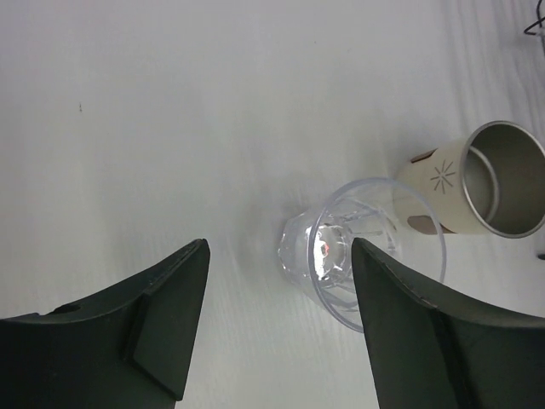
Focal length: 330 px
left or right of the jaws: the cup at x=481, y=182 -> right
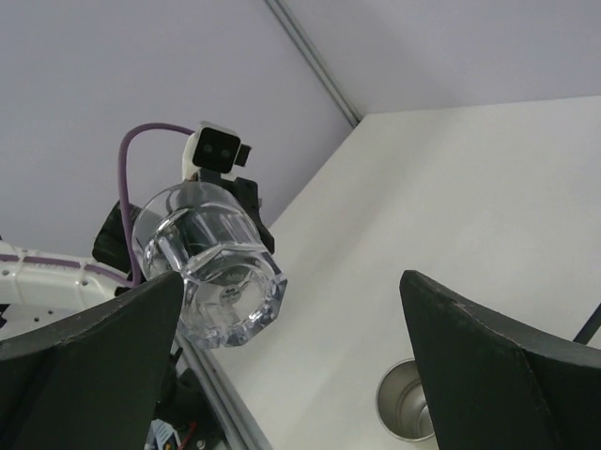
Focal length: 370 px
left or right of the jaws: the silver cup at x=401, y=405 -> right
